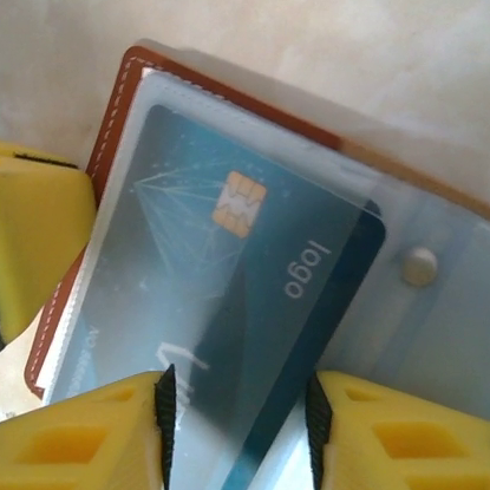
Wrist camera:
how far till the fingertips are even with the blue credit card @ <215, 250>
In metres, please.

0.012

